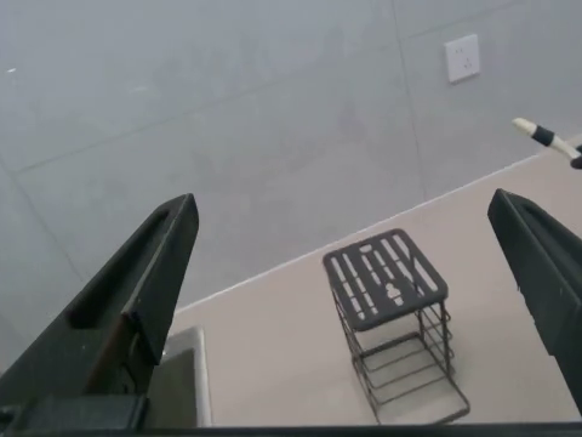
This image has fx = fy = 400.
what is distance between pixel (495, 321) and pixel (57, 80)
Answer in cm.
That's roughly 77.5 cm.
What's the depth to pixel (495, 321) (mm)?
Around 562 mm.
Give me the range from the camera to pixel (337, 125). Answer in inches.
I'd say 31.9 in.
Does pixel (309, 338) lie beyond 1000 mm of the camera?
No.
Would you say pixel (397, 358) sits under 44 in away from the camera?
Yes.
